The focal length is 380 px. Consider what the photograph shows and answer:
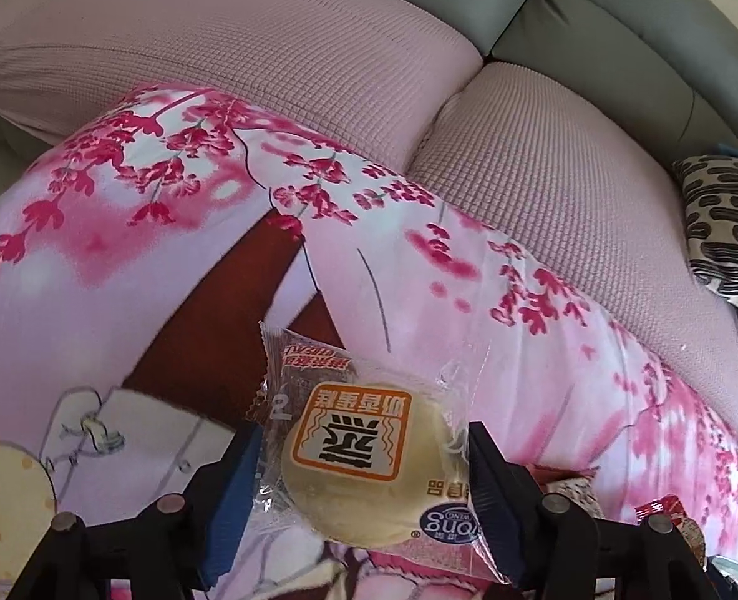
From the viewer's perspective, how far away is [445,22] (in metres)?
0.589

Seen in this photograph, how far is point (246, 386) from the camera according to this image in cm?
14.3

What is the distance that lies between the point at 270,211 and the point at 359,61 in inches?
10.86

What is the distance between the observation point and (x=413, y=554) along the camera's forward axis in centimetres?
13.4

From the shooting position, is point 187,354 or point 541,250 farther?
point 541,250

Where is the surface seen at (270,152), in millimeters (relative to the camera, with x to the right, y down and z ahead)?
(-60, -92, 220)

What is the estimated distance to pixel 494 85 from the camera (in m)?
0.483

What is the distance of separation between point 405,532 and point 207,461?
79 mm

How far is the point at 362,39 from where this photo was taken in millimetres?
395

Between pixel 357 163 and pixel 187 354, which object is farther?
pixel 357 163

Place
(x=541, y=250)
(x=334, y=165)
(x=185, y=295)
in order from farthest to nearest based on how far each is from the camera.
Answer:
(x=541, y=250) → (x=334, y=165) → (x=185, y=295)

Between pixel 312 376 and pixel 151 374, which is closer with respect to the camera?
pixel 312 376

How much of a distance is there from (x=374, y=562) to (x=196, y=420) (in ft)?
0.298

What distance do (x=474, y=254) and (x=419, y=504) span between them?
0.182m

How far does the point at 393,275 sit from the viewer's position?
0.202 m

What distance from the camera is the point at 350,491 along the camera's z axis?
85 mm

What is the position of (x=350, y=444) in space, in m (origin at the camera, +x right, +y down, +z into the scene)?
(-0.005, 0.035, 0.090)

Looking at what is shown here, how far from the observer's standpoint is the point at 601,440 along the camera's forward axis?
198 mm

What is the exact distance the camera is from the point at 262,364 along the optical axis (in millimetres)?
150

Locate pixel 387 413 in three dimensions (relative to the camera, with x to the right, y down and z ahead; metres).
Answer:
(0.005, 0.028, 0.094)

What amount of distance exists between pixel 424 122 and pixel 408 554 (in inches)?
14.84

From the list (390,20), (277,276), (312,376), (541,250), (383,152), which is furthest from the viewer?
(390,20)

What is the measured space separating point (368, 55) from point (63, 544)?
0.472 metres
